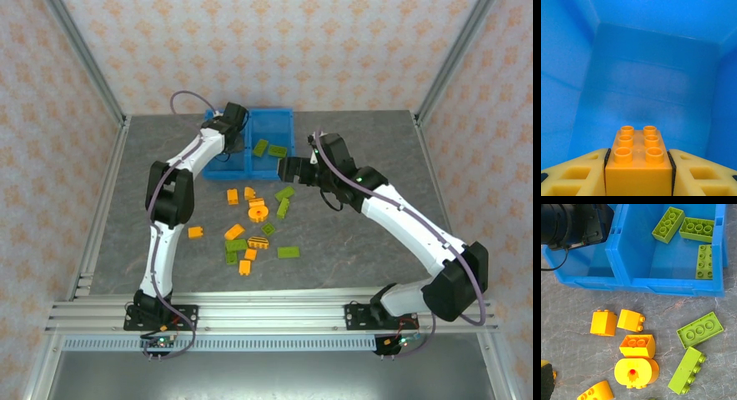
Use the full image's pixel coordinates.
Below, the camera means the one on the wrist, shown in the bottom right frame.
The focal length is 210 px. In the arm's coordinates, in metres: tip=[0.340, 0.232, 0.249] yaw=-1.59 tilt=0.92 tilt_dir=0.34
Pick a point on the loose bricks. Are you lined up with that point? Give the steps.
Loose bricks: pixel (701, 328)
Going straight down, the gripper lands at: (718, 374)
Gap right in the image ≈ -0.016 m
Gap up in the image ≈ 0.065 m
Image right, in the arm's axes = (cos(yaw), sin(yaw)) = (cos(-1.59), sin(-1.59)) = (-0.019, -1.000)
Image up, in the arm's axes = (-sin(yaw), cos(yaw)) = (1.000, -0.019)
Move = gap right × image right + gap up × image up = -0.016 × (-0.019, -1.000) + 0.065 × (1.000, -0.019) = (0.065, 0.015) m
Goal = tip + move = (0.340, 0.232) + (0.065, 0.015) = (0.405, 0.247) m
Distance to move = √(0.065² + 0.015²) = 0.067 m
Lined up (within 0.02 m)? 0.067 ≥ 0.02, so no
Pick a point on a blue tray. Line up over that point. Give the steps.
Blue tray: pixel (637, 281)
Going straight down, the gripper lands at: (718, 374)
Gap right in the image ≈ -0.100 m
Gap up in the image ≈ 0.137 m
Image right, in the arm's axes = (cos(yaw), sin(yaw)) = (cos(-1.59), sin(-1.59)) = (-0.019, -1.000)
Image up, in the arm's axes = (-sin(yaw), cos(yaw)) = (1.000, -0.019)
Move = gap right × image right + gap up × image up = -0.100 × (-0.019, -1.000) + 0.137 × (1.000, -0.019) = (0.139, 0.097) m
Goal = tip + move = (0.340, 0.232) + (0.139, 0.097) = (0.479, 0.329) m
Distance to move = √(0.139² + 0.097²) = 0.169 m
Already lined up (within 0.02 m)? 0.169 ≥ 0.02, so no
